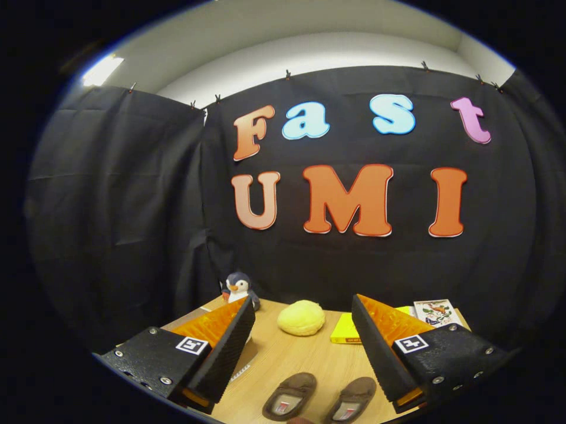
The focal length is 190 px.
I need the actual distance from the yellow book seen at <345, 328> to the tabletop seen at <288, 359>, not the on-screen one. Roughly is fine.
22 cm
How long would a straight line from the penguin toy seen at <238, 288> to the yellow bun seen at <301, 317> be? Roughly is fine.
28 cm
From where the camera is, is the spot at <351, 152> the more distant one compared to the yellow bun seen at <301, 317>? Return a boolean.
True
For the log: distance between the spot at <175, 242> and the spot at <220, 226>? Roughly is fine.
31 cm
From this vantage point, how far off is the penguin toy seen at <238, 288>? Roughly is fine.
70 cm
